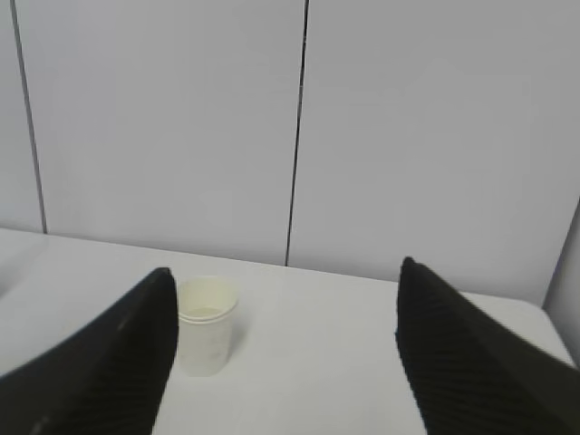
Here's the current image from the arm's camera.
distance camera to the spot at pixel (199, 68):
0.62 m
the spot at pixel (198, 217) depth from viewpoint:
0.71 m
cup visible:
yes
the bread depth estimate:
can't see any bread
